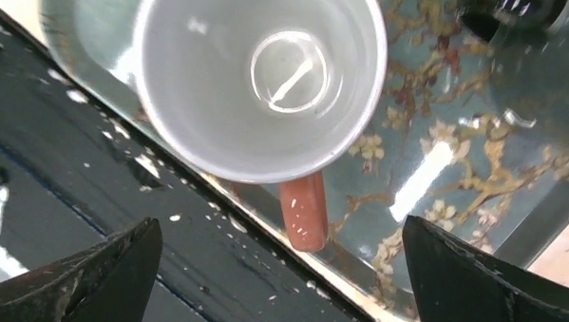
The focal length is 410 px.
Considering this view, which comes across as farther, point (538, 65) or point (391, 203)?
point (391, 203)

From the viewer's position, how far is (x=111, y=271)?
4.19 inches

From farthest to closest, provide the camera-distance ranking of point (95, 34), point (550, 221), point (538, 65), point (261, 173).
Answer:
point (95, 34), point (550, 221), point (538, 65), point (261, 173)

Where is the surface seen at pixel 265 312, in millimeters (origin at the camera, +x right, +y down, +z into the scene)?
(-12, 94, 255)

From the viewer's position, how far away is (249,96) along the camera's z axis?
226 mm

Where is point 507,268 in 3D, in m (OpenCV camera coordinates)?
(0.052, 0.025, 0.094)

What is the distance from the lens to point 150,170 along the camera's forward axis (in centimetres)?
25.3

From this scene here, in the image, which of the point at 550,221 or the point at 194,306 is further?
the point at 194,306

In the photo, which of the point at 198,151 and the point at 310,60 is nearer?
the point at 198,151

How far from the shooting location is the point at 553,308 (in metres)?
0.07

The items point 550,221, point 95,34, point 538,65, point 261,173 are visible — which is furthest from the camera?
point 95,34

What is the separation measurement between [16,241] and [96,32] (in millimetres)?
143

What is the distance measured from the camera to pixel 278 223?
0.24 meters

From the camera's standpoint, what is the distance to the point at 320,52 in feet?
0.74

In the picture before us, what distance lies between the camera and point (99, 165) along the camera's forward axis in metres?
0.26

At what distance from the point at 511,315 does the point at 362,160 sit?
160 mm

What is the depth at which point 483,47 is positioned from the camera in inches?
8.53

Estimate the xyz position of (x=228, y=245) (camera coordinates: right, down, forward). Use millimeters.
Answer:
(-34, 52, 253)

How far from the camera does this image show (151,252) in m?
0.14

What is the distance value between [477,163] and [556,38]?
97 mm

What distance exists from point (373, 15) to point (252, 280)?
7.15 inches

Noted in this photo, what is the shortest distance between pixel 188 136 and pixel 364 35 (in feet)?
0.22

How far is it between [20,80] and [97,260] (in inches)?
8.16
